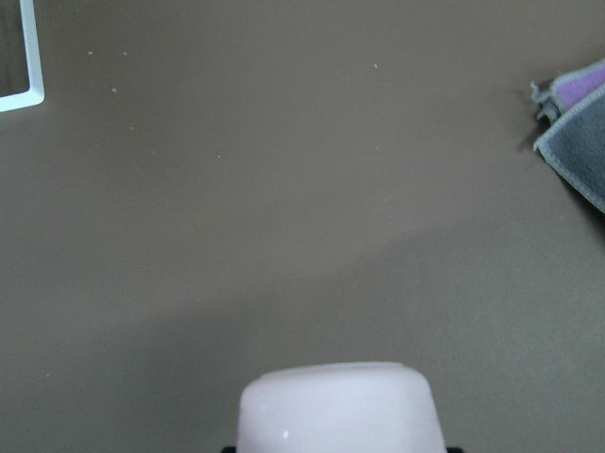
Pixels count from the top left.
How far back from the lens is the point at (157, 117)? ~28.4 centimeters.
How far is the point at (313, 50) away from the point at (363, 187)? ~10.1 centimeters.
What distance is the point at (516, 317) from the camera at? ~26.5 centimeters.
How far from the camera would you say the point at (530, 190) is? ~28.0 centimeters.
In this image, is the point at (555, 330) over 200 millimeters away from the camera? Yes.
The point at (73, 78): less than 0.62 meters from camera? Yes.
